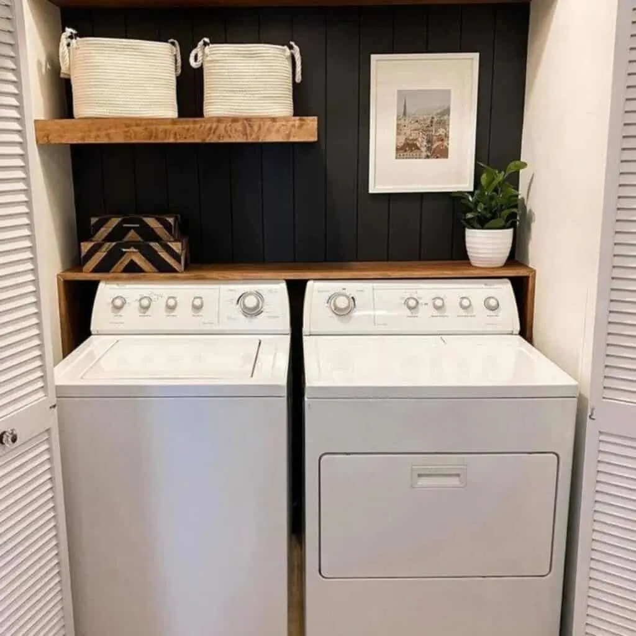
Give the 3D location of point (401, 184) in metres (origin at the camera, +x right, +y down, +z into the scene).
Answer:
(0.30, -0.48, 2.42)

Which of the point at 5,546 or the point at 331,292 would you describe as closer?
the point at 5,546

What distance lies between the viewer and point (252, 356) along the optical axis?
1975mm

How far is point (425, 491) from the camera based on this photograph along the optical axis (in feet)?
5.88

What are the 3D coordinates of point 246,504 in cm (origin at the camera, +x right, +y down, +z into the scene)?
(-19, 50, 179)

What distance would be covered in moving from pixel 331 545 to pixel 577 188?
1192 mm

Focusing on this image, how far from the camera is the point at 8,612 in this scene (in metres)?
1.55

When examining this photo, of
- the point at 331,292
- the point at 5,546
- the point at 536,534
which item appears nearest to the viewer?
the point at 5,546

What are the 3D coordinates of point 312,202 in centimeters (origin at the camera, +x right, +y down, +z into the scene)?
(-2, -42, 245)

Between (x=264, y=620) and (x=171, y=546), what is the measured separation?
1.11 feet

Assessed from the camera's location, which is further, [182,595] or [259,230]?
[259,230]

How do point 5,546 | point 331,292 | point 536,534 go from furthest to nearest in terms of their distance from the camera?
point 331,292, point 536,534, point 5,546

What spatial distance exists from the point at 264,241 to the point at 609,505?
1.43m

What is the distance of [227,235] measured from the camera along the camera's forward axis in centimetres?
247

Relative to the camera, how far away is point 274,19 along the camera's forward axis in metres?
2.31

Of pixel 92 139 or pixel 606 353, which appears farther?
pixel 92 139

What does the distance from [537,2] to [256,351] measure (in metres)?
1.47

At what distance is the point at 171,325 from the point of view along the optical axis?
2203 mm

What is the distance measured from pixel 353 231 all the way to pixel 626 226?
42.7 inches

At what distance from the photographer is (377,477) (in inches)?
70.2

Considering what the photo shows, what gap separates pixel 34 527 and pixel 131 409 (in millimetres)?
360

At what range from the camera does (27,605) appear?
1618 mm

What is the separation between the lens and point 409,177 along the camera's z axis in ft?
7.90
